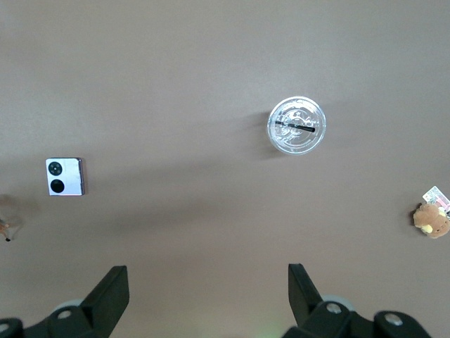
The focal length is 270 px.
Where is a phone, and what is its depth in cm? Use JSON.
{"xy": [65, 170], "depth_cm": 60.5}
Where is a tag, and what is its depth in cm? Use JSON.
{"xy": [433, 196], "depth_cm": 61.2}
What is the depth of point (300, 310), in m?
0.125
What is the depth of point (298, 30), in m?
0.559
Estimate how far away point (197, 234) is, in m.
0.643
